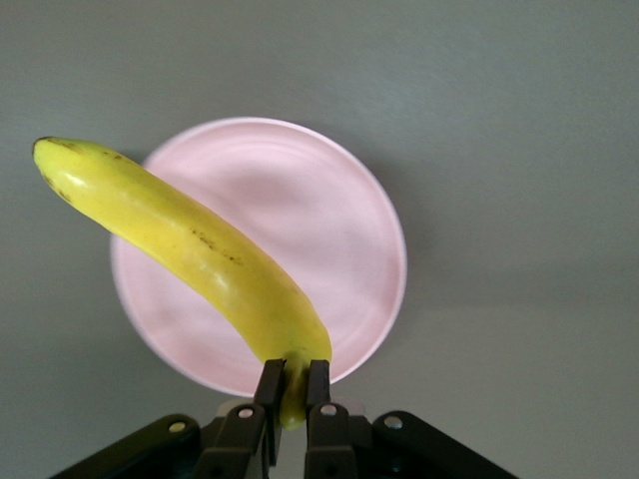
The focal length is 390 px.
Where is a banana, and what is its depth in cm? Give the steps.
Pixel: (191, 250)
Endpoints: (80, 140), (304, 368)
Span in pixels = sqrt((304 - 80)^2 + (368 - 140)^2) = 320 px
True span: about 14.4 cm
Depth = focal length * true span / span in pixels = 390 * 14.4 / 320 = 17.6 cm
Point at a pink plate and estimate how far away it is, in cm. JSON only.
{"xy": [329, 240], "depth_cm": 27.1}
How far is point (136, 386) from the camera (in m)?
0.32
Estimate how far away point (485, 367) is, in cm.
29.5
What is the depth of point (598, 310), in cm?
27.9
